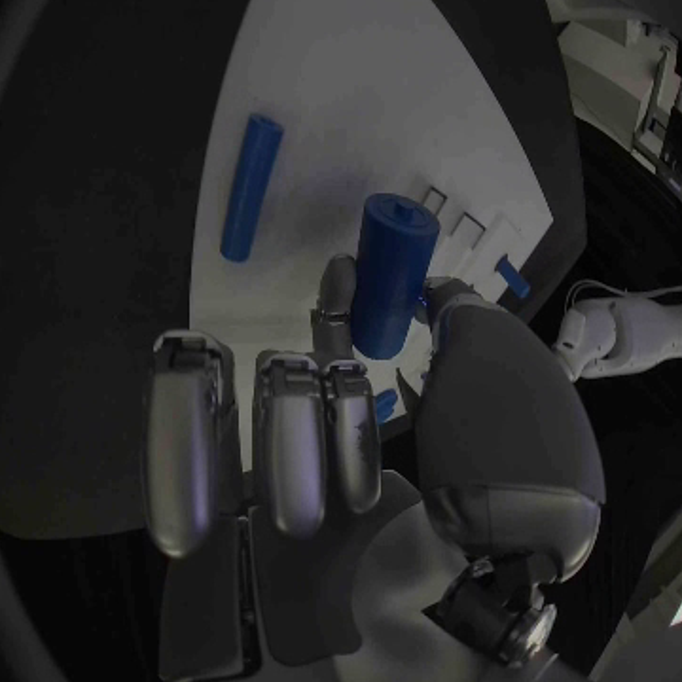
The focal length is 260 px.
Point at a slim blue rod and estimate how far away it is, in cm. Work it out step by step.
Position in the image: (247, 186)
Opposite edges: (229, 261), (267, 118)
Apparent size = √((267 − 229)² + (261 − 118)²) = 148 px
Actual size ≈ 5.0 cm
Distance = focal length × actual size ÷ apparent size = 260 × 5.0 ÷ 148 = 8.8 cm
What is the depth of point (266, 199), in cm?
10.6
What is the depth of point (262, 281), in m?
0.13
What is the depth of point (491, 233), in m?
0.23
